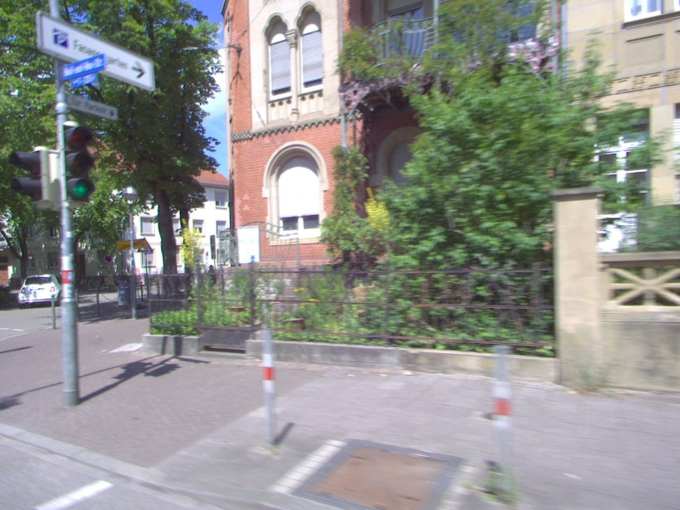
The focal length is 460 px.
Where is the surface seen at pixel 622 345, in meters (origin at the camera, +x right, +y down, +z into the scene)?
(2.94, 0.91, 4.85)

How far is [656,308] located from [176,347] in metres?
6.61

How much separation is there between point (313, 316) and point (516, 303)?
3.16m

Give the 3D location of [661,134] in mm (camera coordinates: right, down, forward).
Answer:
(3449, -1234, 5099)

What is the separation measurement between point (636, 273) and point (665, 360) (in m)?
1.10

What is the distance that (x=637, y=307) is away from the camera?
5652mm

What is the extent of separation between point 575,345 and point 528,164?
7.96 ft

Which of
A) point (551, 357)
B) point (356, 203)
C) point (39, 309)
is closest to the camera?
point (551, 357)

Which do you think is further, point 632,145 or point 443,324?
point 443,324

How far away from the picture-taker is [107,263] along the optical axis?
4485cm

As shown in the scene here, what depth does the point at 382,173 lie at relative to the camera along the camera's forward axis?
40.5 feet

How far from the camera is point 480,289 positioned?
18.8 feet

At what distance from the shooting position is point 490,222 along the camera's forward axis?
569 centimetres

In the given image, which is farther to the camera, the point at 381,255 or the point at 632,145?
the point at 381,255

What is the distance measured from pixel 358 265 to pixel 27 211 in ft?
81.0

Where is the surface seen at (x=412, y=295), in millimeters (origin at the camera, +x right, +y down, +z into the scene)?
(980, 537, 6299)

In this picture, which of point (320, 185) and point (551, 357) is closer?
point (551, 357)

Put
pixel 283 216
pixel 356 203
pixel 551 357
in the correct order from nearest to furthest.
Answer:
pixel 551 357, pixel 356 203, pixel 283 216

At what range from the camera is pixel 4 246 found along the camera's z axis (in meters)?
47.1

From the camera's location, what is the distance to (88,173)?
5.12 meters

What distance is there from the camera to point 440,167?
588 centimetres

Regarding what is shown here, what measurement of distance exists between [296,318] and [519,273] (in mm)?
3648

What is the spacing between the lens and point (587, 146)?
5.15 meters
